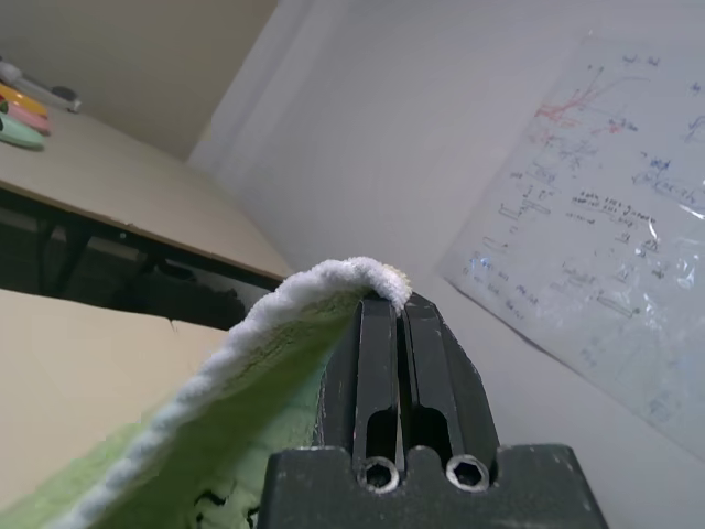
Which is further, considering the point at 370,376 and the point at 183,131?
the point at 183,131

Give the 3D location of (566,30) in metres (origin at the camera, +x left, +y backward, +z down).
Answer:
(-0.736, -1.413, -0.783)

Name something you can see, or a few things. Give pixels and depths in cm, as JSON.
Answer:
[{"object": "whiteboard", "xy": [596, 243], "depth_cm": 119.5}]

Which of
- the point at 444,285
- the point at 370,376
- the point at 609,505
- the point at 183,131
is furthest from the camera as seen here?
the point at 183,131

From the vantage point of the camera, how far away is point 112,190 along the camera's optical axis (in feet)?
3.821

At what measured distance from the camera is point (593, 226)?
121.0 cm

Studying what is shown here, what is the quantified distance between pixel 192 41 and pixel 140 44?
218 mm

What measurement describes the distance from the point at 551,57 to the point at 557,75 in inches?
3.09

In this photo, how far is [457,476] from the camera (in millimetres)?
68

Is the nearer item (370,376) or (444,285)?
(370,376)

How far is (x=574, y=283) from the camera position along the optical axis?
3.942 feet

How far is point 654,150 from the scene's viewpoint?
116.4 centimetres

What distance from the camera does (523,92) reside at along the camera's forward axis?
1450 millimetres

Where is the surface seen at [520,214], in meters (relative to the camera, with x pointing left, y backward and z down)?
(-0.551, -1.352, -0.163)

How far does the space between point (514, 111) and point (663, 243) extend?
0.632 metres

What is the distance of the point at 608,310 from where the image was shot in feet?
3.716

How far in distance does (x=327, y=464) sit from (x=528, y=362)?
4.251 ft

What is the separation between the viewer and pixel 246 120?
225.1 cm
